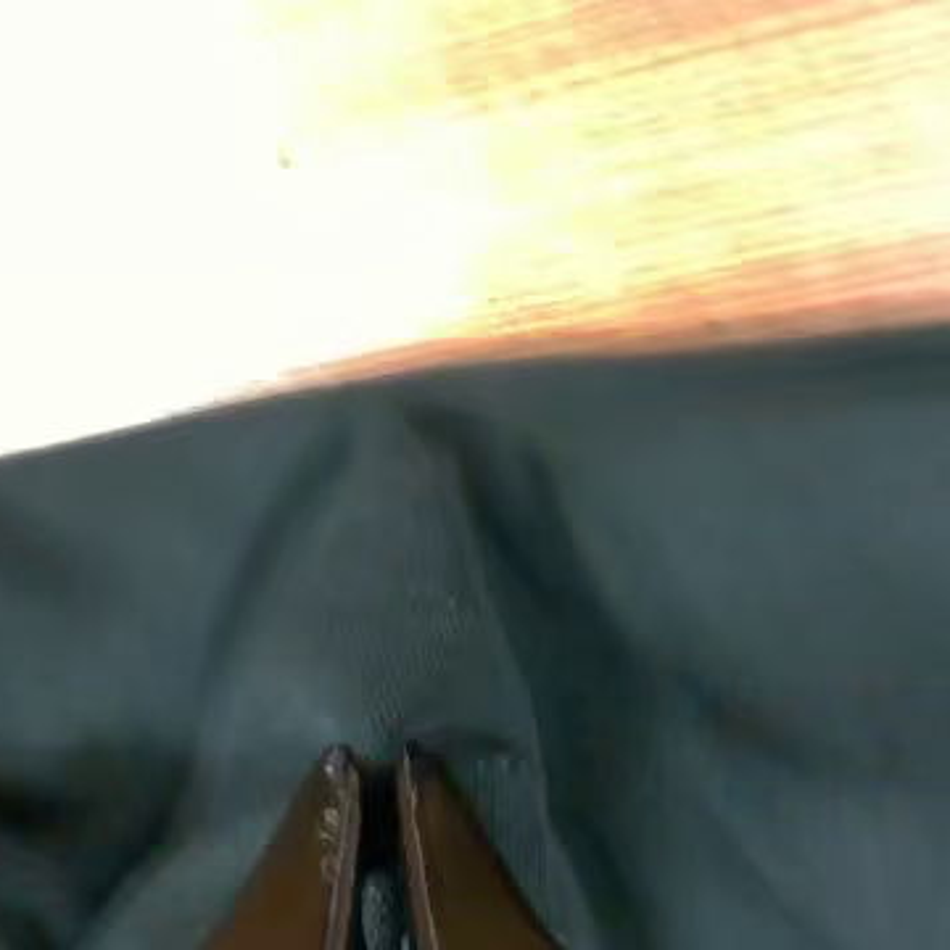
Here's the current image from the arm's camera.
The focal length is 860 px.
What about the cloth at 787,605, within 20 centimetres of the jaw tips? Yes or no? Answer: yes
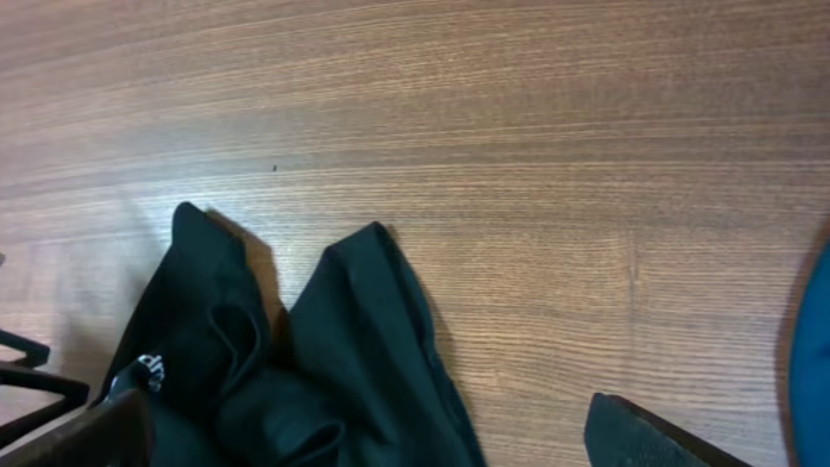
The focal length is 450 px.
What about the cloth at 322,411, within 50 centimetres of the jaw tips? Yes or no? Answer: yes
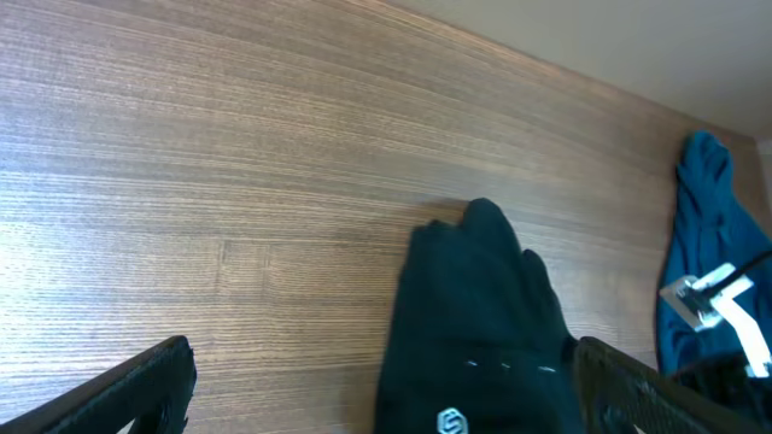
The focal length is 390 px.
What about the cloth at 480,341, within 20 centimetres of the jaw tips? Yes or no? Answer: no
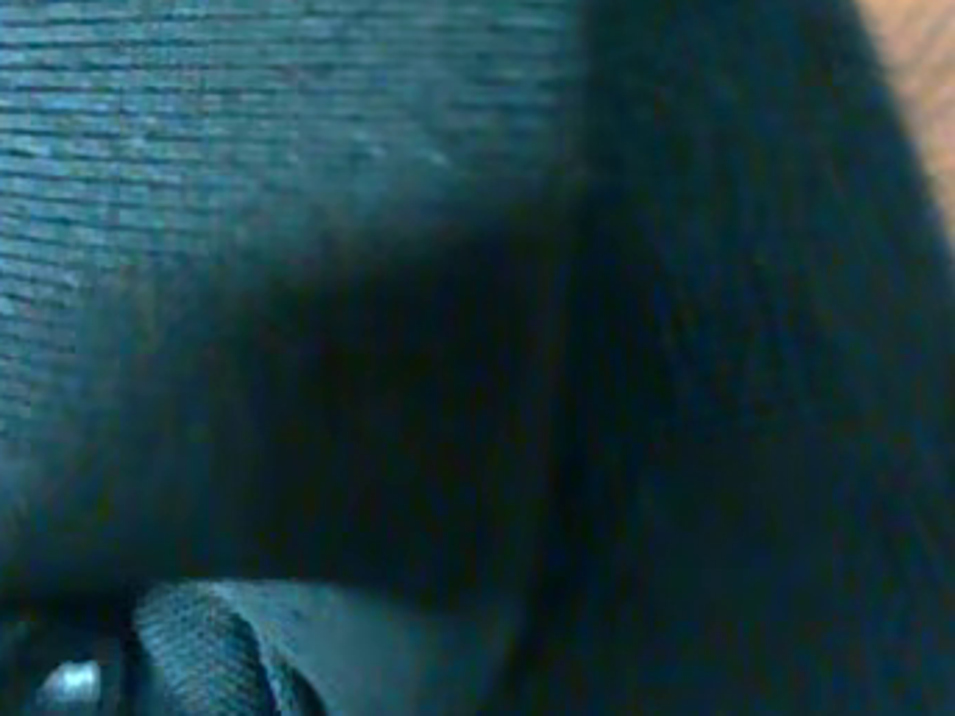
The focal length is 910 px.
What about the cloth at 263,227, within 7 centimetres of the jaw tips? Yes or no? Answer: yes
